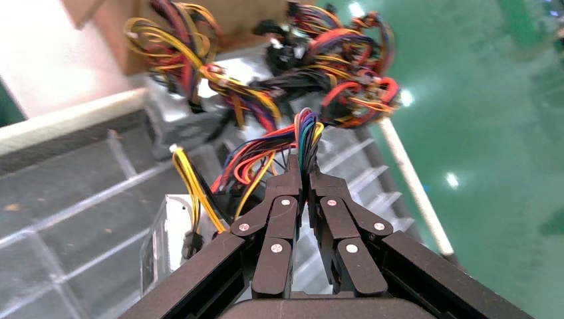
Prompt: How far does the point at (221, 261) lie from the point of view of this shot?
[a] 8.5 centimetres
[b] 5.5 centimetres
Response: [a] 8.5 centimetres

Prompt: The point at (187, 289) from the point at (429, 267), distance?
[a] 3.1 centimetres
[b] 6.6 centimetres
Response: [b] 6.6 centimetres

Prompt: How much distance separates the camera from the point at (187, 289)?
[a] 35.7 centimetres
[b] 7.5 centimetres
[c] 16.3 centimetres
Response: [b] 7.5 centimetres

Prompt: How far off is the point at (429, 267) from whoever took this picture?
[a] 4.5 centimetres
[b] 8.1 centimetres
[c] 2.5 centimetres
[d] 14.6 centimetres
Response: [b] 8.1 centimetres

Prompt: Please report the distance between the lens and the point at (282, 220).
[a] 21.1 centimetres
[b] 10.3 centimetres
Response: [b] 10.3 centimetres

Prompt: Which object has the greater depth, the point at (344, 239) or the point at (465, 290)?
[a] the point at (465, 290)
[b] the point at (344, 239)
Response: [b] the point at (344, 239)

Prompt: I want to know how far the point at (344, 239) is from the point at (161, 302).
[a] 11.1 centimetres
[b] 5.5 centimetres
Response: [b] 5.5 centimetres

